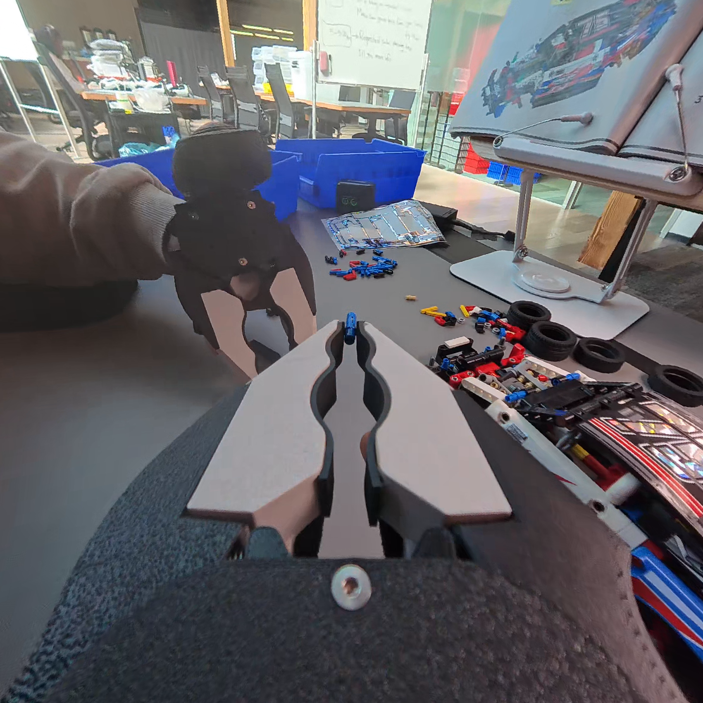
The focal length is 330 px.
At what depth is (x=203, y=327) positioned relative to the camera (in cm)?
23.5

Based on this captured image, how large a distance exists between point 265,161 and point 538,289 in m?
0.400

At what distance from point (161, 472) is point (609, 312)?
50.4 centimetres

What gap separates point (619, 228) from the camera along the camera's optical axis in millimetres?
2105

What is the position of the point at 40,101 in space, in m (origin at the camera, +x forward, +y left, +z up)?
(4.180, 3.853, 3.116)

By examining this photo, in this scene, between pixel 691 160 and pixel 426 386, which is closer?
pixel 426 386

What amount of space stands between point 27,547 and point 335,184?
697mm

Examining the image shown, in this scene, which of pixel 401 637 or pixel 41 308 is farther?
pixel 41 308

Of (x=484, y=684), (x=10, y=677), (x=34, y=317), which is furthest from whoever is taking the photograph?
(x=34, y=317)

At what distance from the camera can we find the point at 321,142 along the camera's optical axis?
32.39 inches

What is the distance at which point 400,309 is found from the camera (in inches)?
15.78

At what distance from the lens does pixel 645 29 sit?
0.299 metres

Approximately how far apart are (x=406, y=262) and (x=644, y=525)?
1.399 feet

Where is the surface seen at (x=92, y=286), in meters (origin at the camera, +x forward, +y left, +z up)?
(0.366, 0.282, 0.072)

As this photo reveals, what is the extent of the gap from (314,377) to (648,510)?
0.175 metres

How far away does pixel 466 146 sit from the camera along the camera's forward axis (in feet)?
16.090

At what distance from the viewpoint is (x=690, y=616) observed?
132mm

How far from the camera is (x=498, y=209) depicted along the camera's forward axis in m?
3.467

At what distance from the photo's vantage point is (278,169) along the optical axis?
0.563 meters

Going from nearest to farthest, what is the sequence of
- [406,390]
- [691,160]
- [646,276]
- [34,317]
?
1. [406,390]
2. [691,160]
3. [34,317]
4. [646,276]

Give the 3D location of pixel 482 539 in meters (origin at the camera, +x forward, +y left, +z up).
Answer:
(0.059, -0.024, -0.034)

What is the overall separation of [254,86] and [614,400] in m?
5.834

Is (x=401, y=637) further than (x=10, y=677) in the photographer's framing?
No
